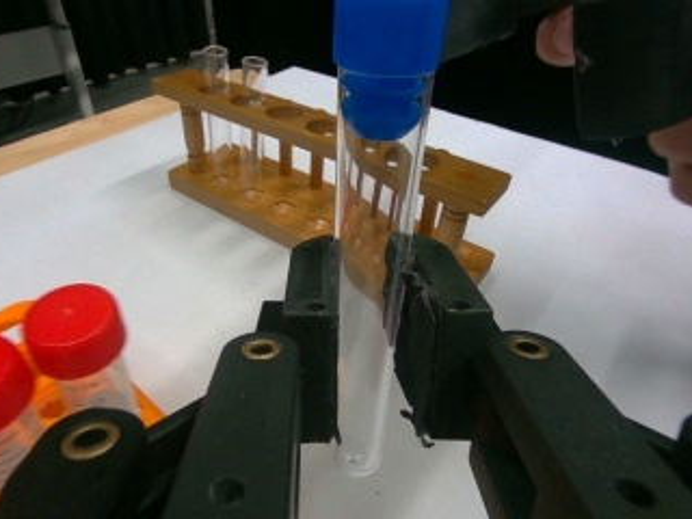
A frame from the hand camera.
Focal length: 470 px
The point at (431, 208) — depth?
Around 302 millimeters
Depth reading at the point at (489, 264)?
Around 307 millimeters
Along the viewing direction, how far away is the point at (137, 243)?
Around 312 millimeters
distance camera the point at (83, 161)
Around 390 millimeters
